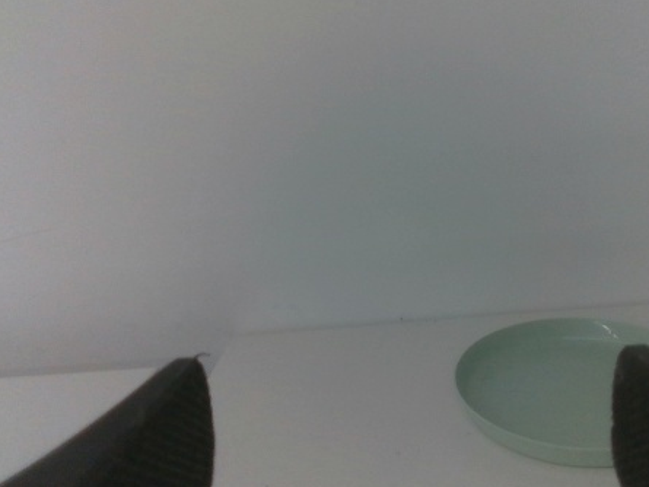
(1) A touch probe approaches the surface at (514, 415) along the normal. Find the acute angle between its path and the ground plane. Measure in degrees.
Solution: 89 degrees
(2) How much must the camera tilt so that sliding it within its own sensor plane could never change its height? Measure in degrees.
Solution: 73 degrees
